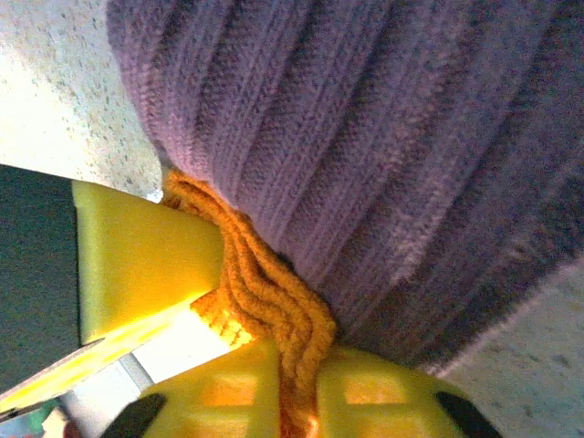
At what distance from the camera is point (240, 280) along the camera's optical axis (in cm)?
8.9

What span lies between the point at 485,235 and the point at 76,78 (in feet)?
0.526

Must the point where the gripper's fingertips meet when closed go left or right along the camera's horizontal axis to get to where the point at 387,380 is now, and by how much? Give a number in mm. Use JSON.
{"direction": "right", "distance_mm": 17}

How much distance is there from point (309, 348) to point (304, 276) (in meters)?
0.016

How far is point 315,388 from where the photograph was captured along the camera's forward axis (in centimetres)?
7.3

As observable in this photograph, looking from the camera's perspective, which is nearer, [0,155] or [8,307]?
[8,307]

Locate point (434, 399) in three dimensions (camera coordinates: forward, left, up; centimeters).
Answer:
(6.1, -2.4, -3.0)

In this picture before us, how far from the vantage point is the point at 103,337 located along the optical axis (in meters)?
0.072

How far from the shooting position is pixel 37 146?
8.30 inches

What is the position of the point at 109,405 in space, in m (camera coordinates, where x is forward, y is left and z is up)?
(0.334, 0.174, -0.173)

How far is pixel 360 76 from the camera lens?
0.061 metres

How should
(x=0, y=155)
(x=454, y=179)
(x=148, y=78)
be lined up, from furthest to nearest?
(x=0, y=155), (x=148, y=78), (x=454, y=179)

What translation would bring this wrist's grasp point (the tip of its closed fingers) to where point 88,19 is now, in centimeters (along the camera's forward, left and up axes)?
(2.9, 7.2, 10.5)

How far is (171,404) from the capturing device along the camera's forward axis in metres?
0.061

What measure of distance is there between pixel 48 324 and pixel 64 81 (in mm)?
129

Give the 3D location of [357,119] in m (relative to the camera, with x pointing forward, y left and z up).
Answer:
(0.064, -0.011, 0.019)

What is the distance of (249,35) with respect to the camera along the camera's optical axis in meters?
0.067

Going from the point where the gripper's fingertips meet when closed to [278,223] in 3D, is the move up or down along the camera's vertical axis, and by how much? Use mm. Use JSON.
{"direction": "up", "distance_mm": 35}

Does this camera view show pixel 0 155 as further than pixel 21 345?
Yes

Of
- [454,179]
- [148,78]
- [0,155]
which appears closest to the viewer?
[454,179]

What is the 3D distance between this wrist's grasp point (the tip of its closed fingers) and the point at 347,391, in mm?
27

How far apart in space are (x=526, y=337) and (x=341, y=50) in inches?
2.36

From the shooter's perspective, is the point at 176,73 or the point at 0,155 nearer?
the point at 176,73

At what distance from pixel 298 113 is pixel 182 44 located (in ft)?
0.096

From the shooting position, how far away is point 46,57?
157mm

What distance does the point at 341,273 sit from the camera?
0.077 m

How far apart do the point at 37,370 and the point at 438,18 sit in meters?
0.093
